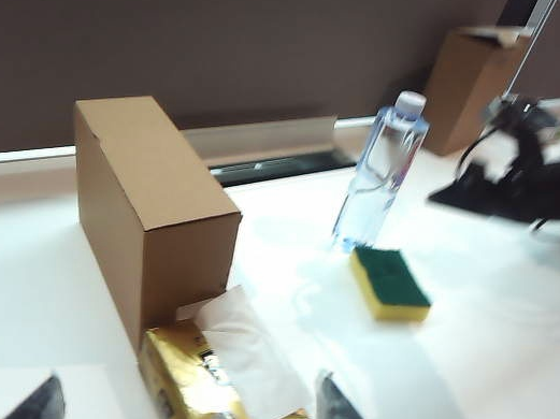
From the camera's view, does putting your hand on the left side of the tissue pack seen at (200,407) and pushing move the tissue pack toward the sponge?
=> yes
Once the picture is given a quarter turn to the right, is the tissue pack positioned higher or lower than the sponge?
=> higher
Suppose the tissue pack and the sponge were shifted, keeping their distances from the camera, so it looked straight through both. Which would be at the back, the sponge or the tissue pack?
=> the sponge
If a lamp at the camera lit two equally pale objects, which would get less light, the sponge or the tissue pack?
=> the sponge
